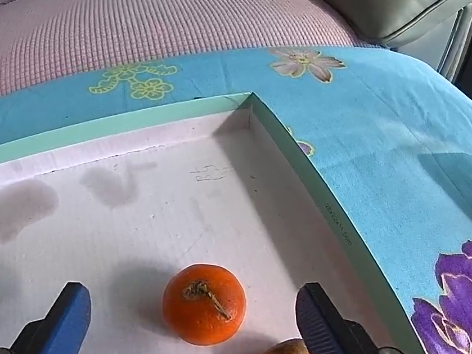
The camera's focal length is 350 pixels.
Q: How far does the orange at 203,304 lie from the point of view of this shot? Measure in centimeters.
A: roughly 12.8 centimeters
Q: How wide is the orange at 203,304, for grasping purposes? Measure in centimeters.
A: roughly 3.3 centimeters
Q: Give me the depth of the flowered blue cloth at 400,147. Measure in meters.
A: roughly 0.225 meters
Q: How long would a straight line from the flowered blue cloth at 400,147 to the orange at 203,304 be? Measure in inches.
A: roughly 7.8 inches
